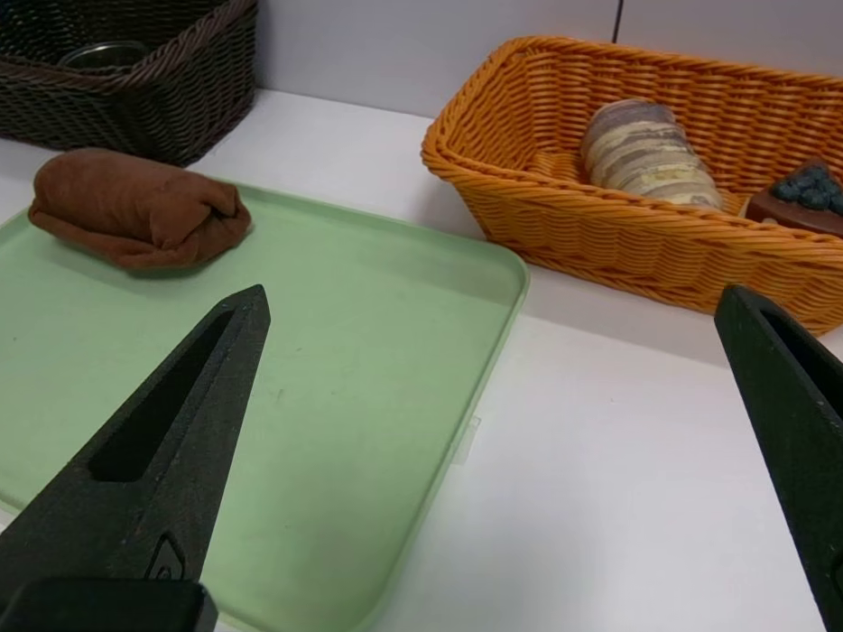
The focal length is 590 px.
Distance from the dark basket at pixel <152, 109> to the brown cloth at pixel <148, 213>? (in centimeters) The Euclidean distance from the brown cloth at pixel <148, 213> to the dark basket at pixel <152, 109> measures 11.6 cm.
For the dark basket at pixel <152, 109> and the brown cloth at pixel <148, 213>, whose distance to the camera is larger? Of the dark basket at pixel <152, 109> and the brown cloth at pixel <148, 213>, the more remote from the camera is the dark basket.
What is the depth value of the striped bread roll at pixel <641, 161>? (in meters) In this image, the depth of the striped bread roll at pixel <641, 161> is roughly 0.383 m.
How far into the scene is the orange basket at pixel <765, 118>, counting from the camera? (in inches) In this image, the depth of the orange basket at pixel <765, 118> is roughly 16.2 in.
